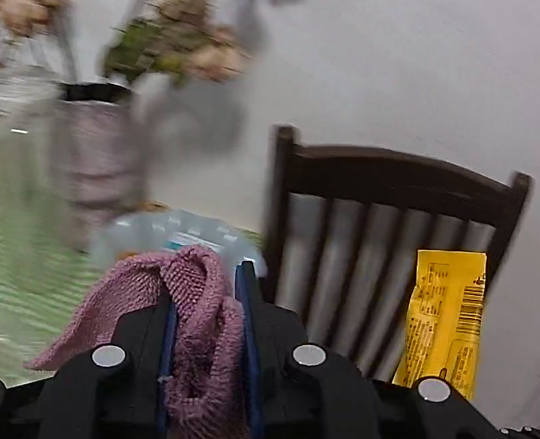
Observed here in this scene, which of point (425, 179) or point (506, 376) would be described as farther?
point (506, 376)

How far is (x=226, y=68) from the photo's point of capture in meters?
0.471

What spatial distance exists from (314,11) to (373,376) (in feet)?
2.007

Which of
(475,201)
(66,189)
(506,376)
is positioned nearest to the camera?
(66,189)

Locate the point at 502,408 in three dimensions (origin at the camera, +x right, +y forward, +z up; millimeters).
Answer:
(689, 974, -556)

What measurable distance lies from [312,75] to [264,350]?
575 mm

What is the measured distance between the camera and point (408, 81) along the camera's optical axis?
1.945 feet

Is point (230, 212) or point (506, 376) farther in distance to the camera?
point (506, 376)

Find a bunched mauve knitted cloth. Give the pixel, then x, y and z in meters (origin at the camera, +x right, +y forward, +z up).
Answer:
[205, 409], at (-0.012, 0.080, -0.040)

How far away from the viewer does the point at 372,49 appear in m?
0.573

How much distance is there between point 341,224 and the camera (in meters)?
0.594

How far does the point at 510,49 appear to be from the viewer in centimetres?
55.1

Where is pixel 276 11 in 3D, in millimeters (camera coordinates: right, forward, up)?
(17, 556, 304)

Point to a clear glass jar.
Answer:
(17, 187)

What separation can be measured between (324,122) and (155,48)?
0.291 meters

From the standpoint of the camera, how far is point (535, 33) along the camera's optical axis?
53.2cm

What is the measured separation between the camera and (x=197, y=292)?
0.339 ft

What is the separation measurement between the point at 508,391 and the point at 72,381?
1.210 metres

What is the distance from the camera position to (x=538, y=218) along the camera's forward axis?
69.2cm
